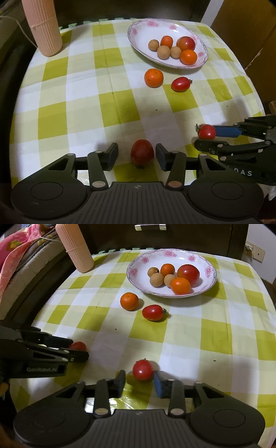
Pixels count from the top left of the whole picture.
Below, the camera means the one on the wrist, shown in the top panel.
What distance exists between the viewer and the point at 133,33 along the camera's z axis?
0.237 meters

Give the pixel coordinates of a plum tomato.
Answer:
(180,84)

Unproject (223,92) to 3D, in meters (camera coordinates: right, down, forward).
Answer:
(0.191, -0.053, 0.240)

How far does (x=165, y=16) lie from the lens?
0.311 m

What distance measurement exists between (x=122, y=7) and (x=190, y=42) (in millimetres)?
221

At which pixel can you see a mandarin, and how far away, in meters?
[154, 78], 0.200 meters

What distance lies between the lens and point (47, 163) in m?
0.144

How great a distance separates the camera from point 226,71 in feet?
0.881

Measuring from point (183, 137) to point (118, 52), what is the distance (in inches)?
8.10

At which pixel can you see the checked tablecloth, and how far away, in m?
[82,120], 0.179 m

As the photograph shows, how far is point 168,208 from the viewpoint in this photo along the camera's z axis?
0.043 meters

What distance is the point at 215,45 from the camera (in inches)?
12.02

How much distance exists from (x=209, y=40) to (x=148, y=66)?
259 millimetres

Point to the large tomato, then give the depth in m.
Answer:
(142, 153), 0.144 m

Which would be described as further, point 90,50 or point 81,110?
point 90,50

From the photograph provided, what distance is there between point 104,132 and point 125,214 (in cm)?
14.5

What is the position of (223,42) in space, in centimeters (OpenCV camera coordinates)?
(29.8, -25.7, 31.7)

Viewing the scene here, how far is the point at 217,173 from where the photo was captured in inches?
2.44

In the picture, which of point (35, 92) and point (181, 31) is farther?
point (181, 31)

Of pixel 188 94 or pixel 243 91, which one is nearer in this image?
pixel 188 94

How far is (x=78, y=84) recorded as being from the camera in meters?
0.200
